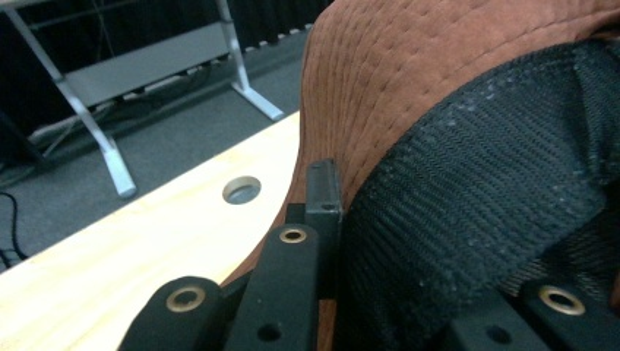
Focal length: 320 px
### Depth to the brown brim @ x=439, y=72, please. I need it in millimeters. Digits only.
78

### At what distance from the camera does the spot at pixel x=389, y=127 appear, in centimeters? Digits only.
8.4

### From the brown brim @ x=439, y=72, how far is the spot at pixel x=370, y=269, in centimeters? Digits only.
5.1

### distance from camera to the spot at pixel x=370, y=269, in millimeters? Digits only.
73

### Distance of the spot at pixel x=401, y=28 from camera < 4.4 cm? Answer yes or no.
No.

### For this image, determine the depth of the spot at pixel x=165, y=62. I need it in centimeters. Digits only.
151.6

